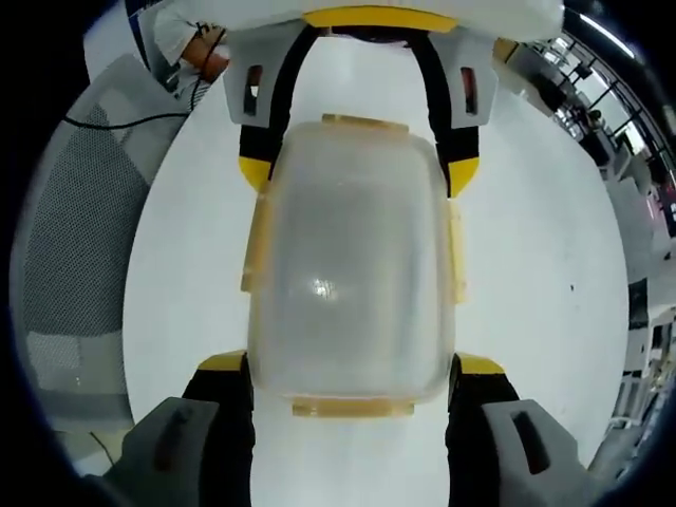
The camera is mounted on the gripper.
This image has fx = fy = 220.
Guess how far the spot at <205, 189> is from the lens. about 0.187 m
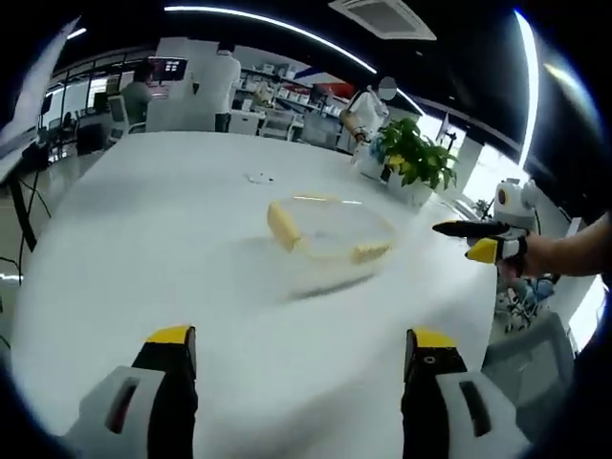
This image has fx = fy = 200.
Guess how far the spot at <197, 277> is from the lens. about 0.200 m
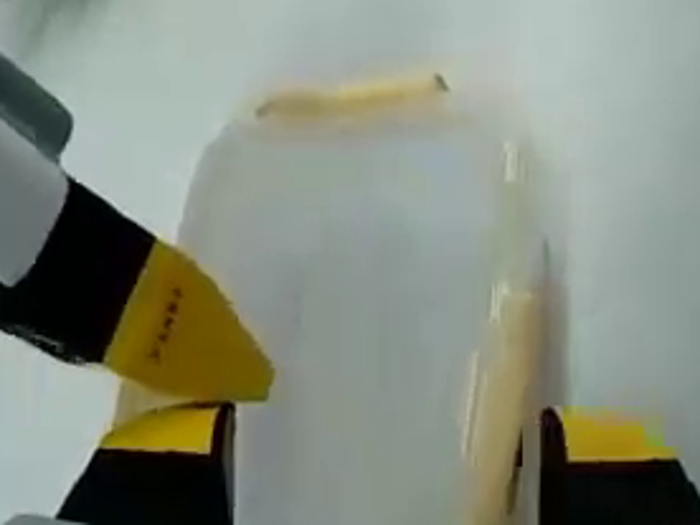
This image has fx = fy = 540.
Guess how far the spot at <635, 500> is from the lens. about 0.072 m
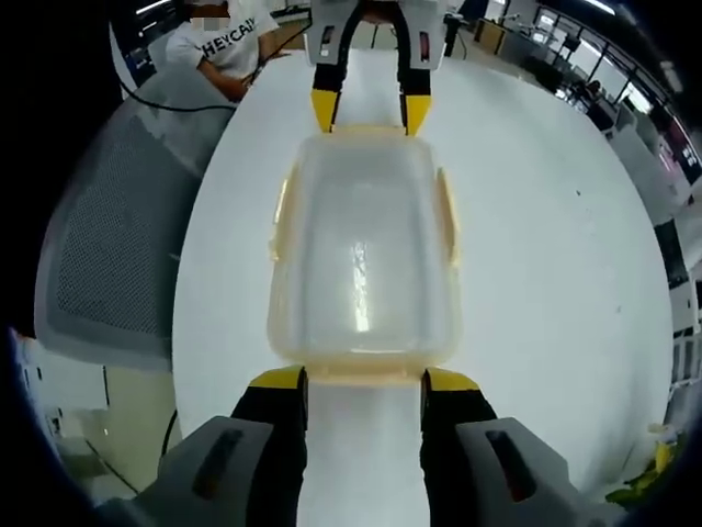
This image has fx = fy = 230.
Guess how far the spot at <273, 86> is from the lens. about 0.328 m
